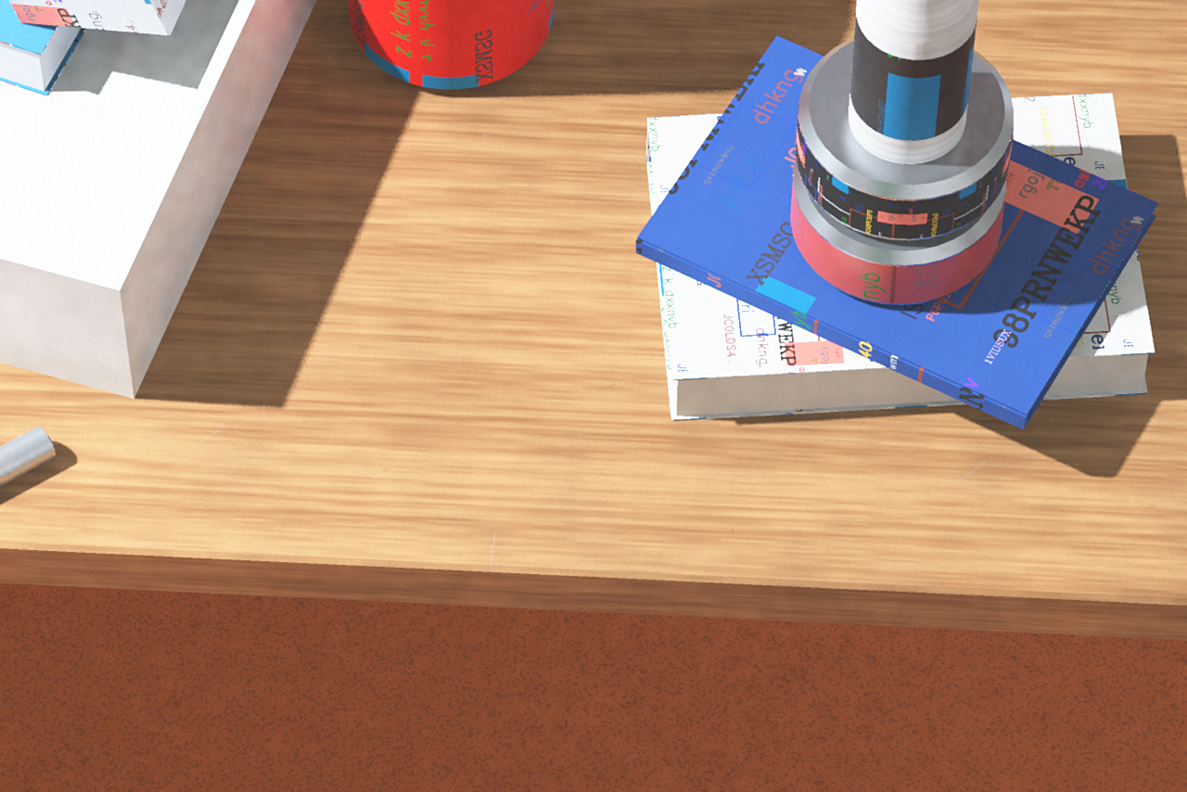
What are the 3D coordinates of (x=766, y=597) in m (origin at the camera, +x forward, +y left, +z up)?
(1.932, -0.068, -0.080)

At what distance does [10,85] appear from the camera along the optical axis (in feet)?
6.751

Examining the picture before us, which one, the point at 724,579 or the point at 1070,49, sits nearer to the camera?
the point at 724,579

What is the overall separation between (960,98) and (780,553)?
195 millimetres

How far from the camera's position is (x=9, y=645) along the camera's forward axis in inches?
103.72

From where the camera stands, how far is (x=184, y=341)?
1987mm

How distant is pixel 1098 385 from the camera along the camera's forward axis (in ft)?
6.459

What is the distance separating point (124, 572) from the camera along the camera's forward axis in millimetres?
1943

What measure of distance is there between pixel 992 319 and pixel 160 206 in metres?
0.334

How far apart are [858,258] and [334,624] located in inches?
30.62

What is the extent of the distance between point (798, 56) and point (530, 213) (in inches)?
5.07

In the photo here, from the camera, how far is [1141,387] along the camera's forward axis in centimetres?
197.2

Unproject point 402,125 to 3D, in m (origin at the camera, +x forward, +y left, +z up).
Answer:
(2.050, 0.080, 0.113)

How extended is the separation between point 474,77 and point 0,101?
0.200 meters

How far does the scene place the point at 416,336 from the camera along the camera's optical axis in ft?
6.526

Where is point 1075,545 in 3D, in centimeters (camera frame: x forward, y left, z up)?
(193.2, -19.1, -5.9)

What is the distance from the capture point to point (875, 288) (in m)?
1.938

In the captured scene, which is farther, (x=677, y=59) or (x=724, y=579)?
(x=677, y=59)

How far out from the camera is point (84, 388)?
197.4cm

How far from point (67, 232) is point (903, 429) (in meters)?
0.355
